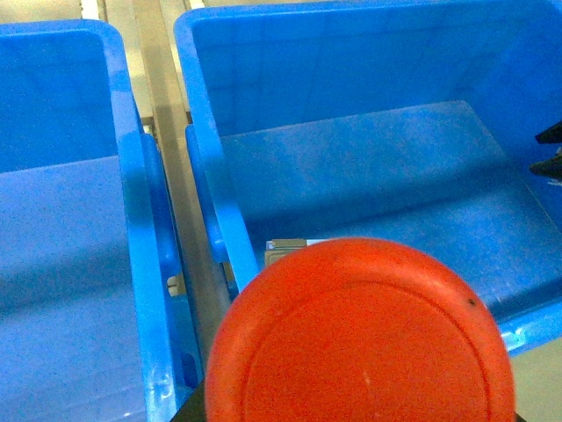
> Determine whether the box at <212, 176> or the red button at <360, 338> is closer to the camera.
the red button
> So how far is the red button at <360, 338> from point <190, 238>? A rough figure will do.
approximately 31 cm
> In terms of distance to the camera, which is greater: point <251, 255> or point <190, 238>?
point <190, 238>
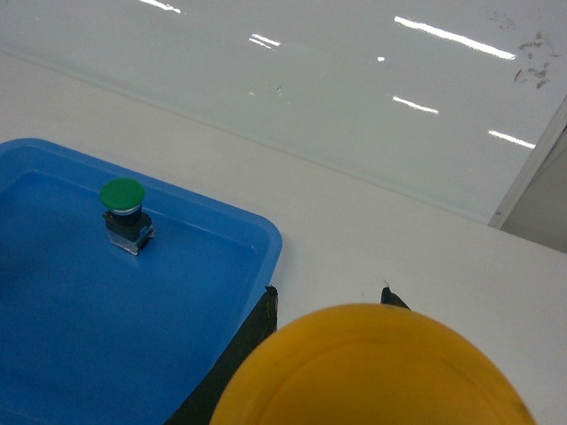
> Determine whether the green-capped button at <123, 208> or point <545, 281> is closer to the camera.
the green-capped button at <123, 208>
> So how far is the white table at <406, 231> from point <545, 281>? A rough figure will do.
approximately 19 cm
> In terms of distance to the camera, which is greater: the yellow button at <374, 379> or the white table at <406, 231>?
the white table
